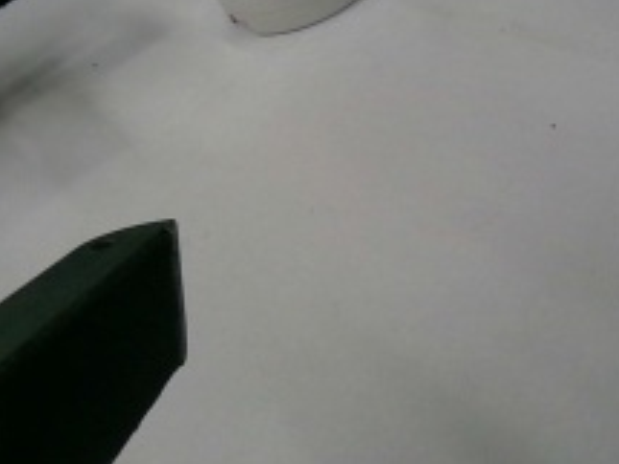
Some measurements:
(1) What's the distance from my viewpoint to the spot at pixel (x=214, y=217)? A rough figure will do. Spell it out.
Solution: twenty-eight centimetres
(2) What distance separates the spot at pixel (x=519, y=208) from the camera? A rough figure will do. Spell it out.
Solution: twenty-one centimetres
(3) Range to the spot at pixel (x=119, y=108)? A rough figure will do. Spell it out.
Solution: thirty-seven centimetres
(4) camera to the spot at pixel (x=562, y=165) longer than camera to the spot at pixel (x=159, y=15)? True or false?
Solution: false
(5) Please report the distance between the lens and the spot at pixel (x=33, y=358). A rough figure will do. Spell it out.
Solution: seven centimetres
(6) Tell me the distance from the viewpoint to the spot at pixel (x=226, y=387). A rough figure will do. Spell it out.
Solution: twenty-two centimetres
